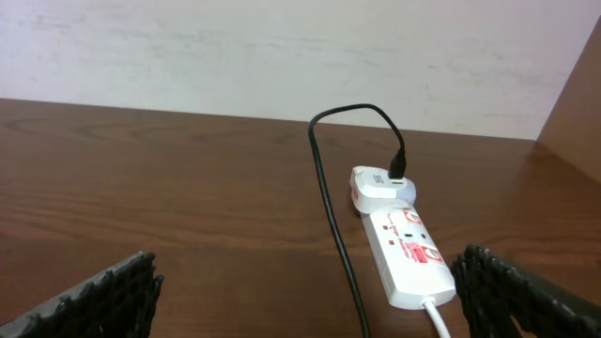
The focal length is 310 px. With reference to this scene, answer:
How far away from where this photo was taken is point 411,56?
548 mm

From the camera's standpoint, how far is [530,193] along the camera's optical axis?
0.454 m

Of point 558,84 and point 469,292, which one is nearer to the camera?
point 469,292

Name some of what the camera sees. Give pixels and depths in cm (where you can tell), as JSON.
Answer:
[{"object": "pale wall", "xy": [281, 47], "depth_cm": 53.6}, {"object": "white socket strip", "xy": [408, 249], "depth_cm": 29.7}, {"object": "cable", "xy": [328, 207]}, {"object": "white adapter", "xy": [384, 183], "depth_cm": 35.6}]

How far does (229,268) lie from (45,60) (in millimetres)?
541

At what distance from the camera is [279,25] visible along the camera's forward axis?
1.700 ft

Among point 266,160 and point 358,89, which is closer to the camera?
point 266,160

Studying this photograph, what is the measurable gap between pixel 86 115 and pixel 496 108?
0.778 m

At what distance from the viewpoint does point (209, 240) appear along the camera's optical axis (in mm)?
317

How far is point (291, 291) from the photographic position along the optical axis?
0.273 metres

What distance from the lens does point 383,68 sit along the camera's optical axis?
21.92 inches

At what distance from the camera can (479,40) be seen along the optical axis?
534 millimetres

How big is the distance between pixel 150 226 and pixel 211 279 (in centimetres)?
10.1

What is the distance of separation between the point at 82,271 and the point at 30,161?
243 millimetres

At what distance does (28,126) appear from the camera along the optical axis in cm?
49.5

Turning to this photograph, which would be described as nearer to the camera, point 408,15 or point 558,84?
point 408,15

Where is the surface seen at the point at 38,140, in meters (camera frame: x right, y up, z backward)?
(-0.395, 0.041, -0.461)

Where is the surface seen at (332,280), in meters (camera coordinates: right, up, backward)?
(0.033, -0.107, -0.288)
